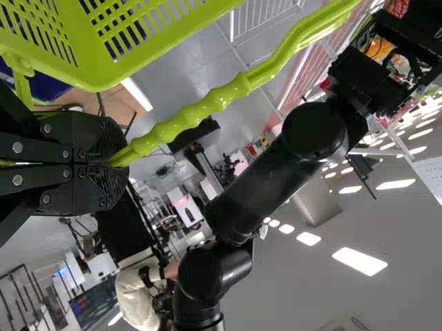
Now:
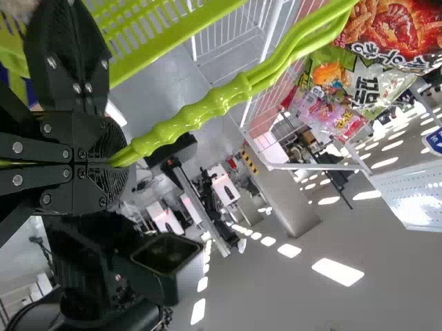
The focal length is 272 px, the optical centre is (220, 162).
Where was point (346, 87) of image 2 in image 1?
[398, 66]
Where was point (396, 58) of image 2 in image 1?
out of view
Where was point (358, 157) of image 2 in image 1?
[400, 141]
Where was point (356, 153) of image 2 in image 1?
[398, 137]
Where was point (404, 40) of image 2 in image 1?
out of view
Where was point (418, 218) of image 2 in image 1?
out of view
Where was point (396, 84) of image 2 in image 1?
out of view
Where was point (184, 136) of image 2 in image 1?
[207, 121]
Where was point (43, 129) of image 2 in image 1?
on the gripper
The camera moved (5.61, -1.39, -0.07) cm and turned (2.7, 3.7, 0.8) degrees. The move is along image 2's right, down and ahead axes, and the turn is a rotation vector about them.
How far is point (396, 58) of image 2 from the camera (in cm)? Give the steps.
Same point in image 1: out of view, so can't triangulate
Estimated depth ≈ 47.3 cm
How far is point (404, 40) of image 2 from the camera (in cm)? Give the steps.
Same point in image 1: out of view, so can't triangulate
Estimated depth ≈ 43.0 cm
